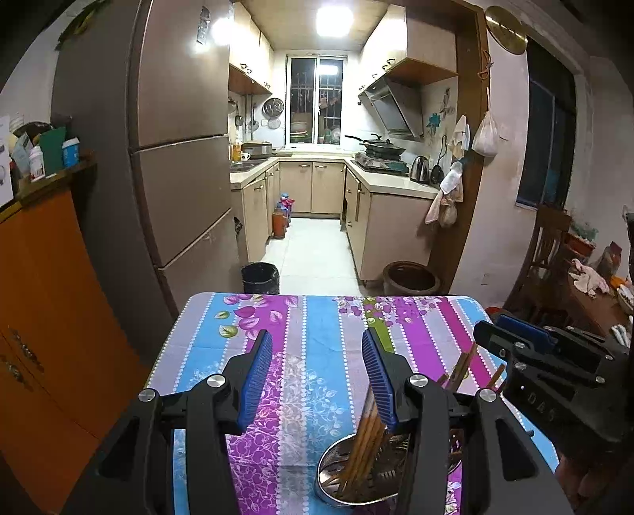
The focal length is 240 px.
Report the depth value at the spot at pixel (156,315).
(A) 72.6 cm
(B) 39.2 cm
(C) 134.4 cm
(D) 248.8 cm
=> A
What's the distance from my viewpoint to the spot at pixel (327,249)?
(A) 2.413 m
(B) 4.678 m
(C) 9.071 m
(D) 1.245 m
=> A
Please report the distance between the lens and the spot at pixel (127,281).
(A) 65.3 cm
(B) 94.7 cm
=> A
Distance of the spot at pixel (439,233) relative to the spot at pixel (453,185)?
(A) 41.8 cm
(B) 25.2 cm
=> A
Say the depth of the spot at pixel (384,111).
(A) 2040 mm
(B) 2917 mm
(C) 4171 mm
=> A
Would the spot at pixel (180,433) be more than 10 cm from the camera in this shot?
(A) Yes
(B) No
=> A
